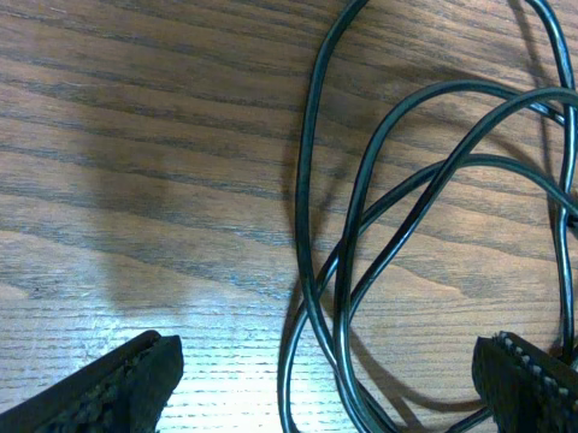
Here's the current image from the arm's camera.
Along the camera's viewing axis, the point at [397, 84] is 0.15 m out.
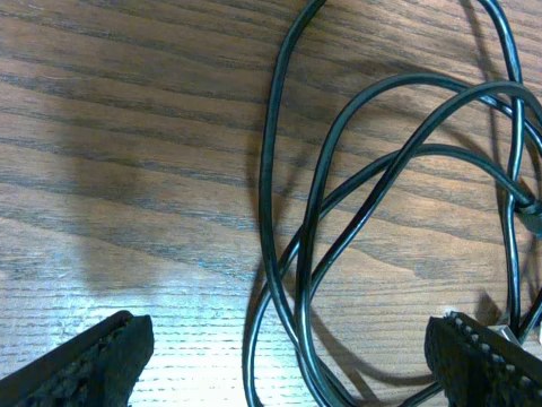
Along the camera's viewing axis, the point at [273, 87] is 0.14 m out.
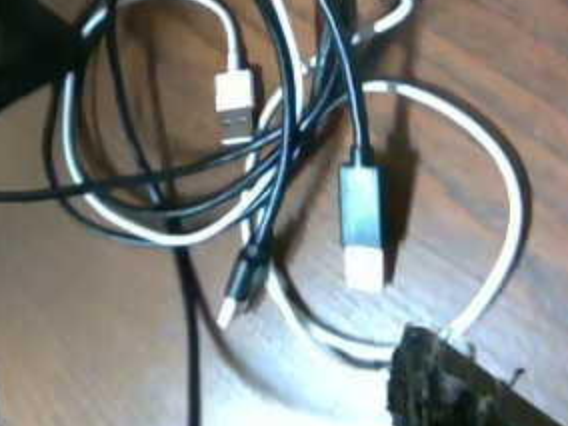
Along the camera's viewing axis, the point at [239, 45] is 0.24 m out.
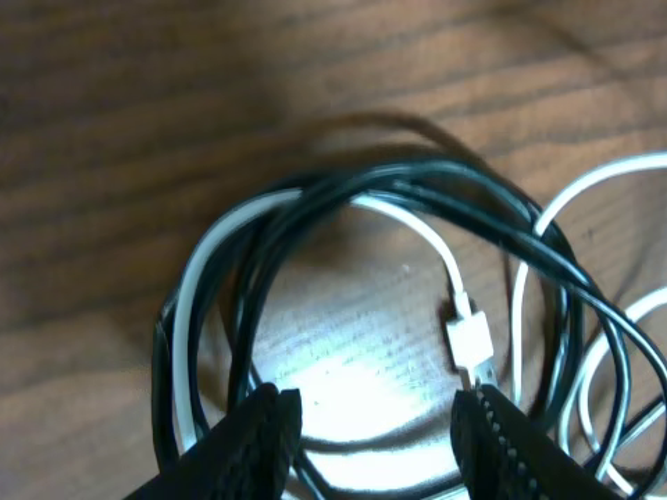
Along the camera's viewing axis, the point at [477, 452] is 0.08 m out.
